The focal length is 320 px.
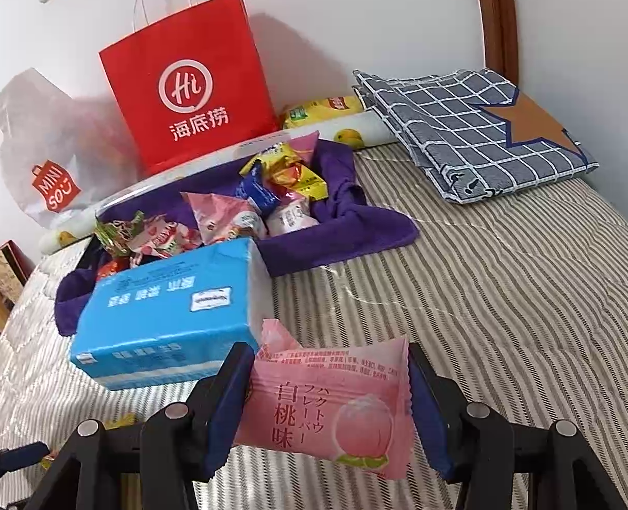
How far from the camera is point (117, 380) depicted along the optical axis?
7.78 inches

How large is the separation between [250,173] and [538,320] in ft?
0.953

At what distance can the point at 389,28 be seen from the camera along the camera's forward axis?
1.504ft

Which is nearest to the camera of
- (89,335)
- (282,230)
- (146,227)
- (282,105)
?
(89,335)

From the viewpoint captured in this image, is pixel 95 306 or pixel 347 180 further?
pixel 347 180

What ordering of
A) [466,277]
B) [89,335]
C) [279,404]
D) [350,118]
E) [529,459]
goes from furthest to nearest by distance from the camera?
[350,118] → [466,277] → [89,335] → [279,404] → [529,459]

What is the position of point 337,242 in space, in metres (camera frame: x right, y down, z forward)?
(0.020, -0.010, 0.261)

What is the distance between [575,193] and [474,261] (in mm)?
200

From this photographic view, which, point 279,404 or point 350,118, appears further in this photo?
point 350,118

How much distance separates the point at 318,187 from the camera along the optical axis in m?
0.328

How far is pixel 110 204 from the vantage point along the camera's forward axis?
413mm

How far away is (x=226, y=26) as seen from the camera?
0.336 m

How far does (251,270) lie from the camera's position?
205 millimetres

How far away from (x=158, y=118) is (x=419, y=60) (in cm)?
47.6

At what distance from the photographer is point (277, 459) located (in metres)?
0.157

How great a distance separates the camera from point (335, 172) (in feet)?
1.040

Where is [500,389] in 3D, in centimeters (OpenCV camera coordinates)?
(11.3, 8.1, 15.6)

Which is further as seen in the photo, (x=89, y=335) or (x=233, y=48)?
(x=233, y=48)

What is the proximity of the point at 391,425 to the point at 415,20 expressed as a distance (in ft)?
2.067

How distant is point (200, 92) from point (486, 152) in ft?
1.282

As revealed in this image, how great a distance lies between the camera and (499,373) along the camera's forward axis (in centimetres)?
16.4

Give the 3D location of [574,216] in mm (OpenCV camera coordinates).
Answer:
(275, -45, 251)

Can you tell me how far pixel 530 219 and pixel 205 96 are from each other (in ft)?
1.455
